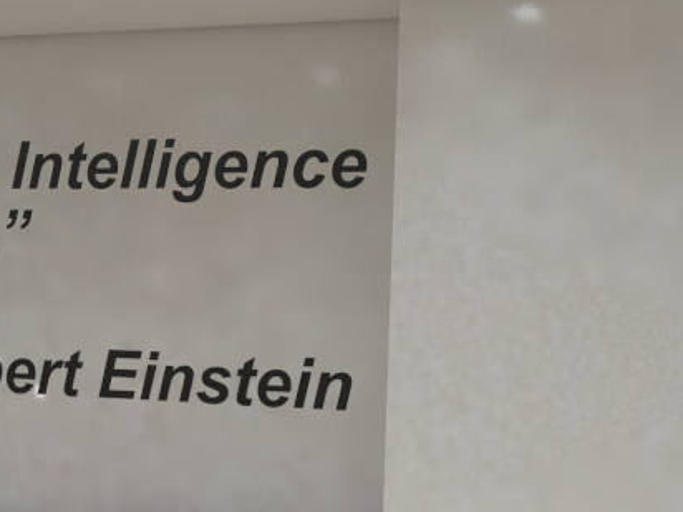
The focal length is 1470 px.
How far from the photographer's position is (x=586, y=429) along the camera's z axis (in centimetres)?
705

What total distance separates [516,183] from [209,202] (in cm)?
215

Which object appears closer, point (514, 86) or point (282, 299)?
point (514, 86)

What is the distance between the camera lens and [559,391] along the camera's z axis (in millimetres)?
7105

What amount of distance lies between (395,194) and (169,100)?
1.96 meters

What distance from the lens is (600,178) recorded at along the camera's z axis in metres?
7.10

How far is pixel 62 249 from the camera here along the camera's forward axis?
8.92m

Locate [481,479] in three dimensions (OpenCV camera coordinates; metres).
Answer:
(0.69, 1.10, 7.19)

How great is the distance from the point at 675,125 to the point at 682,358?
1089 millimetres

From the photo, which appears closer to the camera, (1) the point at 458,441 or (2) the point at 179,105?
(1) the point at 458,441

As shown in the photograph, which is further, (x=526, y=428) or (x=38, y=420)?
(x=38, y=420)

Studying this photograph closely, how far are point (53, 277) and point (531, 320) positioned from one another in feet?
10.5

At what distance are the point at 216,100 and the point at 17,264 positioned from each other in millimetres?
1628

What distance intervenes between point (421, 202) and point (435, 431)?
3.73 ft

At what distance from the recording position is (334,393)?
8.34 meters

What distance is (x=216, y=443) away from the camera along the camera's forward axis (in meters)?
8.55

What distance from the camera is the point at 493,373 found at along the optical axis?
23.6 ft

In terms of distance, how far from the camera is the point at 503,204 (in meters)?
7.23

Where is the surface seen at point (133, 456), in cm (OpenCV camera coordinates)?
(-125, 120, 870)

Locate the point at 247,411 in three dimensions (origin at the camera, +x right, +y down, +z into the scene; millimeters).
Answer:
(-545, 906, 8496)

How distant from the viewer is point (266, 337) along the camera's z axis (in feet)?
27.8
